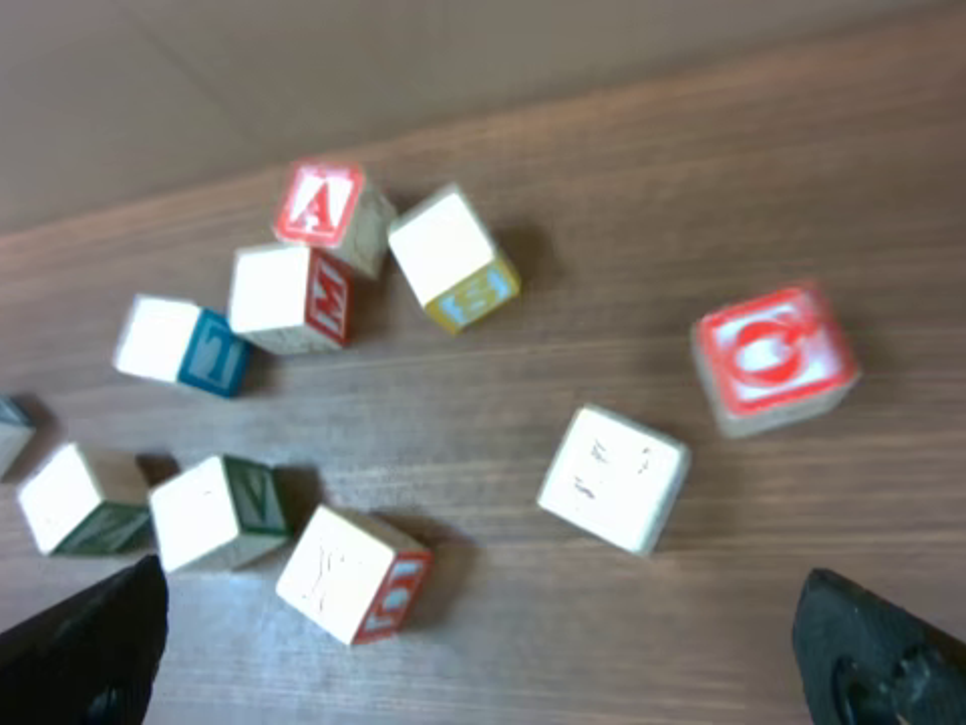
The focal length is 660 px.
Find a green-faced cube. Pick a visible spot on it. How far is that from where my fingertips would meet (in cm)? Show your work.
Where the fingertips would meet: pixel (479, 600), depth ≈ 9.5 cm
Green-faced cube: pixel (81, 500), depth ≈ 22.9 cm
Ahead = object depth - fingertip depth = 22.9 - 9.5 = 13.4 cm
Right of the fingertips ≈ -14.1 cm
Down from the fingertips ≈ 1.5 cm
Total distance = √(ahead² + right² + down²) = √(13.4² + (-14.1)² + 1.5²) = 19.5 cm
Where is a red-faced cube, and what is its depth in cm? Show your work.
Location: (771, 351)
Opposite edges: (705, 383), (842, 337)
Size in the image = √((842 - 705)² + (383 - 337)²) = 145 px
Actual size ≈ 3.6 cm
Depth = focal length · actual size / size in the image = 660 · 3.6 / 145 = 16.4 cm
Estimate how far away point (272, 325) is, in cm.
22.7
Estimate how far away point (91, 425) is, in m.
0.28
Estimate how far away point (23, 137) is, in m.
0.28
